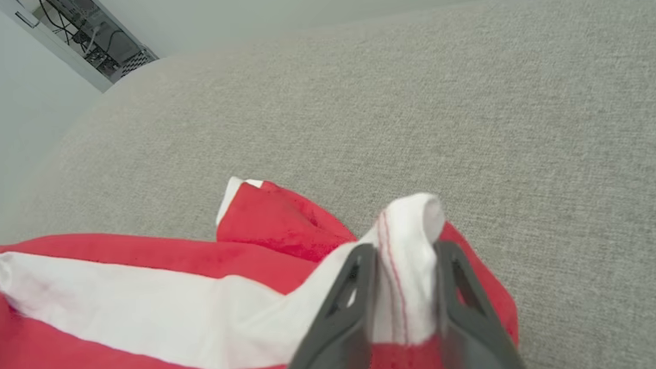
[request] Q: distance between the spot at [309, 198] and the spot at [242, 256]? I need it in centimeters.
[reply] Approximately 6.4cm.
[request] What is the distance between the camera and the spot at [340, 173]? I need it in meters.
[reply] 0.249m.
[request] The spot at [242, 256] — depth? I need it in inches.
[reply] Its depth is about 7.7in.
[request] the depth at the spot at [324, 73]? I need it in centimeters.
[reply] 33.4cm, roughly.
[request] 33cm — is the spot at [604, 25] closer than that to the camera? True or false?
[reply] true
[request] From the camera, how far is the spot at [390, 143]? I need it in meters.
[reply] 0.243m from the camera.
